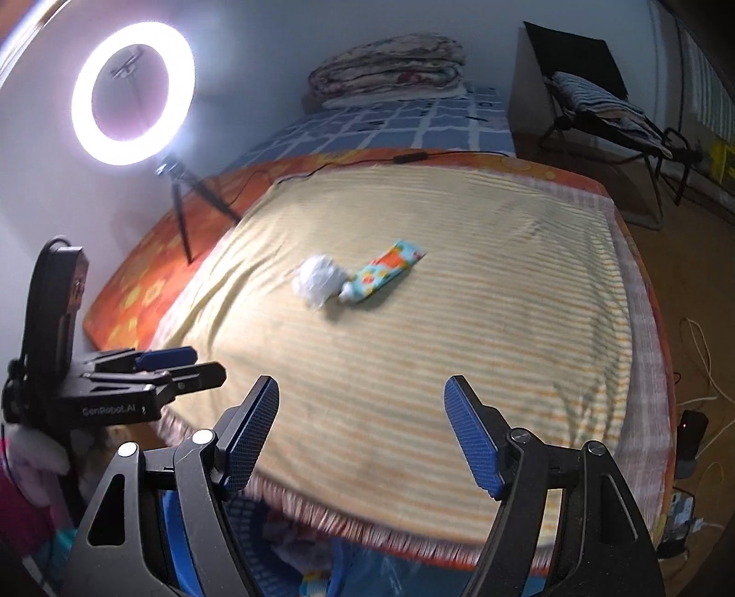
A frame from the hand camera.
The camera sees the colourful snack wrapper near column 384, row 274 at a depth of 29.5 centimeters.
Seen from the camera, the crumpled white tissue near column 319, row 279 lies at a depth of 28.2 centimeters.
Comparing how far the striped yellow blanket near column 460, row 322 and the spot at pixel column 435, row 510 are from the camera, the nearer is the spot at pixel column 435, row 510.
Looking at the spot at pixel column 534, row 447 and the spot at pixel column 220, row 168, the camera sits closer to the spot at pixel column 534, row 447.
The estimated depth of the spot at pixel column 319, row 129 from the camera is 89.9 centimeters.
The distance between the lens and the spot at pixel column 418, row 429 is 20.3 centimeters.
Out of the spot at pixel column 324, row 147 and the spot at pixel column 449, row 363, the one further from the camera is the spot at pixel column 324, row 147.
